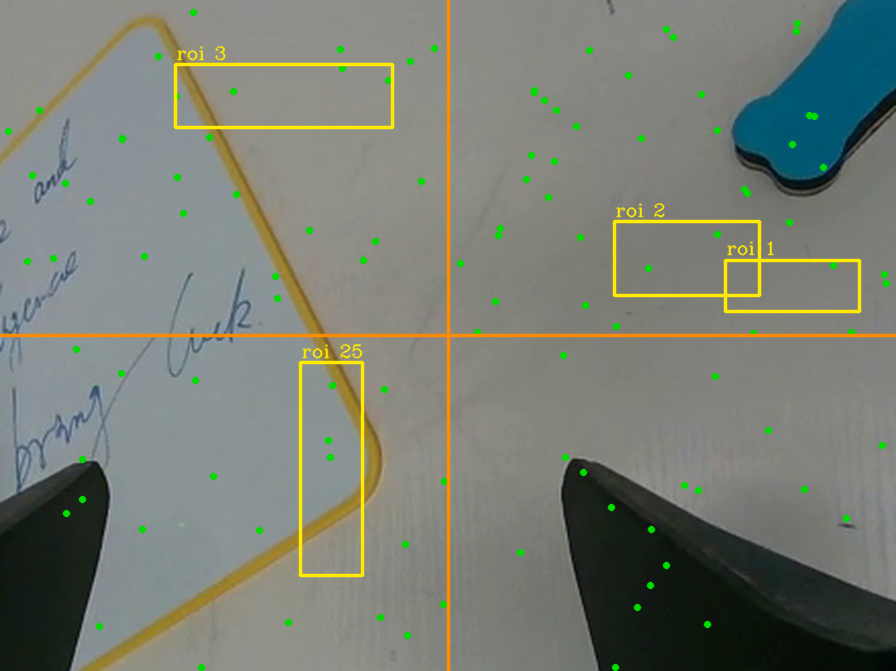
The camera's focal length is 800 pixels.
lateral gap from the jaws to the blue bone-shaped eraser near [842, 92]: 187 millimetres to the right
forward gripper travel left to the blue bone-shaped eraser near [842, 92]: 182 millimetres
